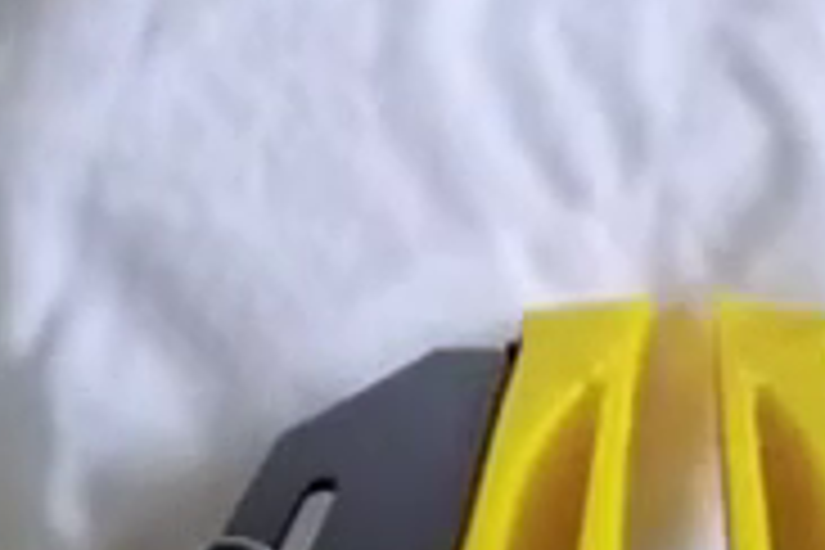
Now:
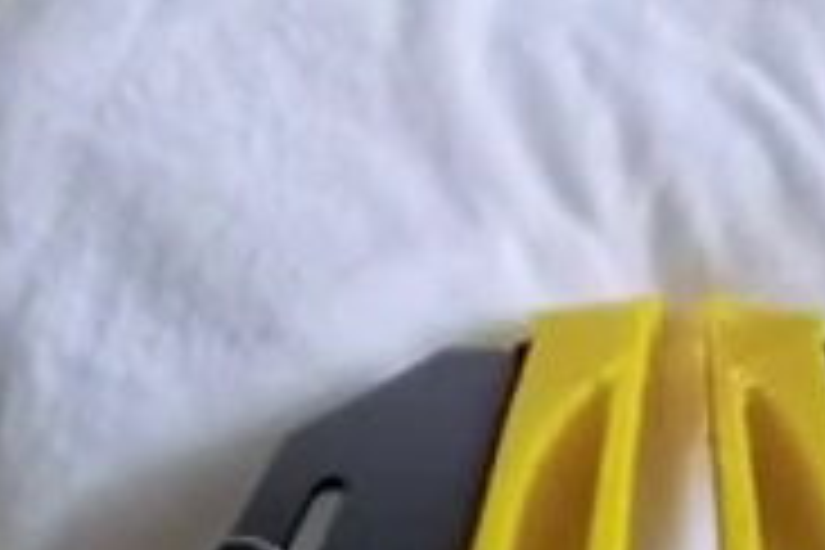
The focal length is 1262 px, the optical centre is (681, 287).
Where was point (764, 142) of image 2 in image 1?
[765, 100]
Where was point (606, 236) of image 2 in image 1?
[607, 223]
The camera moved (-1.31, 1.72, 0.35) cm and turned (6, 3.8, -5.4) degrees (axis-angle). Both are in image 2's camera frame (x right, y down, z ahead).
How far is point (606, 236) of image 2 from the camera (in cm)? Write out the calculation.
Match in image 1: (607, 223)
Lens distortion: small
With the camera's turn undone = (607, 223) rotated by (-6, -3.8, 5.4) degrees = (523, 344)
Shift in y = 344 - 236 = 108 px
Pixels from centre = 344 - 287 = 57 px
Depth = (focal length * move down - pixels from centre * move ahead) / shift = (1262 * 1.72 - 57 * 0.35) / 108 = (2170.64 - 19.95) / 108 = 2150.69 / 108 = 19.9 cm
